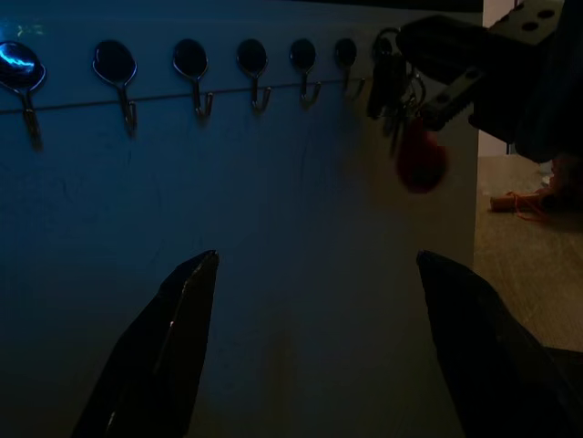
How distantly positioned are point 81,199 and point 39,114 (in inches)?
1.72

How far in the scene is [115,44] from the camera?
17.6 centimetres

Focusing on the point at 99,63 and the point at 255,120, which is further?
the point at 255,120

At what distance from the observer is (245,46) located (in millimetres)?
229

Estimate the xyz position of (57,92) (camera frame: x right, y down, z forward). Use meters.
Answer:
(-0.107, -0.058, 0.166)

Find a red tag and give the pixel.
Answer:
(420, 161)

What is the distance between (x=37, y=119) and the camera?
0.540ft

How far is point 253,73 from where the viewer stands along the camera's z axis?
0.24 meters

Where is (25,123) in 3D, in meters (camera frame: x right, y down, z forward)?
(-0.120, -0.043, 0.162)

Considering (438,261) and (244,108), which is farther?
(244,108)

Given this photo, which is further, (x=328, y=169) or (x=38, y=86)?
(x=328, y=169)

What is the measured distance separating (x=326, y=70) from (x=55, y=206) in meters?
0.20

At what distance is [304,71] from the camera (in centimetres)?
26.4

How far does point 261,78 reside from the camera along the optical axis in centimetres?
24.3

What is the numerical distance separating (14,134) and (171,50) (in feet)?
0.29

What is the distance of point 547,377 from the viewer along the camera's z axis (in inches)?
2.41

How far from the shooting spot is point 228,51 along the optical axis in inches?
8.72

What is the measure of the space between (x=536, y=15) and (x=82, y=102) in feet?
0.71
